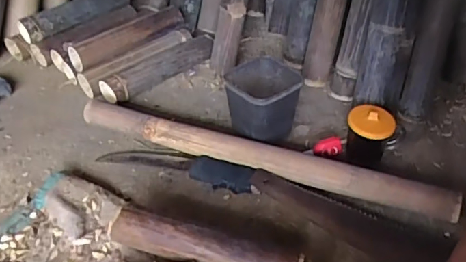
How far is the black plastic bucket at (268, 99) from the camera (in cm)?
83.3
